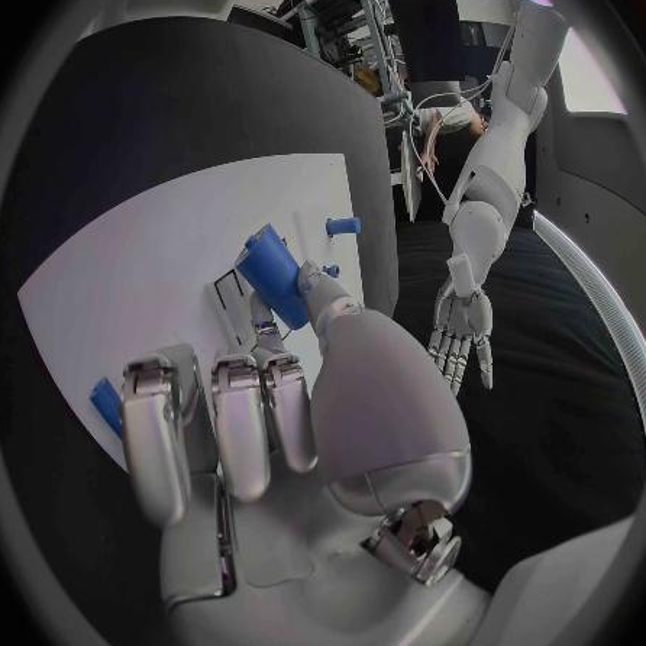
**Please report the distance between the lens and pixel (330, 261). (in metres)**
0.265

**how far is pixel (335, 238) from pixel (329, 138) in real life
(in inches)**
5.2

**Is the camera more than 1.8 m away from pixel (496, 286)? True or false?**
false

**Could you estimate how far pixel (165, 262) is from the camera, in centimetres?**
10.0

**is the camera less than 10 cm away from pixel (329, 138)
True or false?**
false

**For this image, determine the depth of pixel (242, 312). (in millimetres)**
154

